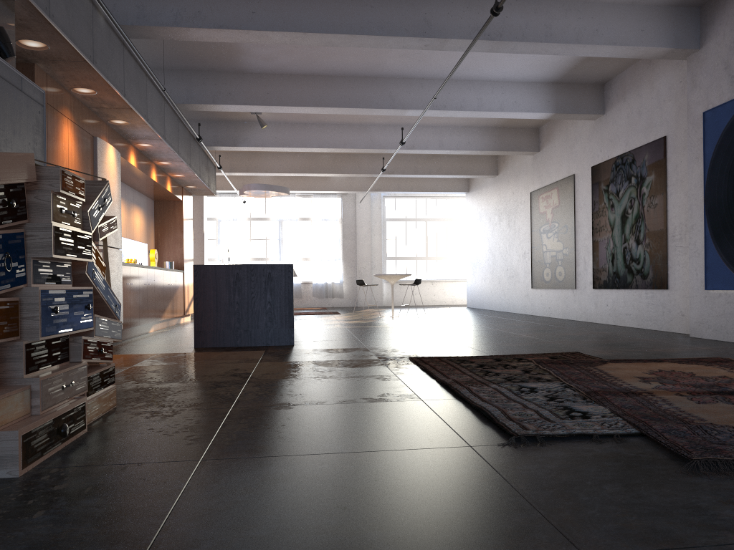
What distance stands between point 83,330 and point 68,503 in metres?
1.41

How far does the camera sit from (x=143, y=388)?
172 inches

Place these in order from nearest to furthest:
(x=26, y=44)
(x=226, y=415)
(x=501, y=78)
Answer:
(x=226, y=415) → (x=26, y=44) → (x=501, y=78)

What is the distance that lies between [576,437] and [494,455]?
483 millimetres

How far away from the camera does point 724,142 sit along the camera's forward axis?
7177 mm

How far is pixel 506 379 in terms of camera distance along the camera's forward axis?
14.7 ft

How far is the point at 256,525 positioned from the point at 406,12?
651cm

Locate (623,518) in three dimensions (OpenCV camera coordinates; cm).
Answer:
(66, 67, 183)

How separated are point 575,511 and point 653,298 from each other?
7.89 m

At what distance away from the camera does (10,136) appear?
4086 millimetres

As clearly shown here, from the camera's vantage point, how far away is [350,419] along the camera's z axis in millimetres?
3260

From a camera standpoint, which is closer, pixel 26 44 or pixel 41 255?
pixel 41 255

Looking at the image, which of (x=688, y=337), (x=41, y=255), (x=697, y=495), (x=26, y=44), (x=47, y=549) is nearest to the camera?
(x=47, y=549)

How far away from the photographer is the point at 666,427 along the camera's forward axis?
2.78 meters

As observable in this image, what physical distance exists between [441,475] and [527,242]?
12.3 metres

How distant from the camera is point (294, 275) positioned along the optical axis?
1205 centimetres

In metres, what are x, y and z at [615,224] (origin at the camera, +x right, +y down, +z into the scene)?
(3.55, -1.03, 10.17)

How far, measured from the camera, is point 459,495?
6.76 ft

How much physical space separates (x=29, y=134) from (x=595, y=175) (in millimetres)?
8837

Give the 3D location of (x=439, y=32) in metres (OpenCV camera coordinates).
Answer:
(0.50, -2.89, 7.15)

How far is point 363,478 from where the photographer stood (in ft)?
7.38

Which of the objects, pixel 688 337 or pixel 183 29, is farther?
pixel 688 337

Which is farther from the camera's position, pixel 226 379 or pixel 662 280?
pixel 662 280
